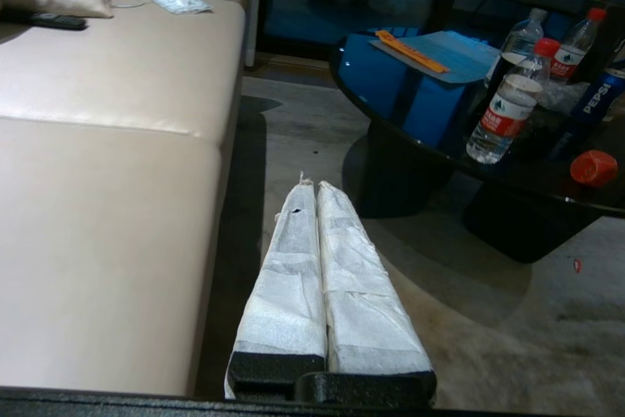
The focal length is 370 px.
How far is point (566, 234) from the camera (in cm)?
101.5
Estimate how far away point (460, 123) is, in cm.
81.4
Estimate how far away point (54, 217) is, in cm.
44.5
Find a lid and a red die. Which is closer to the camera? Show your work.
Lid: at (547, 47), depth ≈ 57.4 cm
Red die: at (594, 169), depth ≈ 66.6 cm
Depths: 57.4 < 66.6
Closer: lid
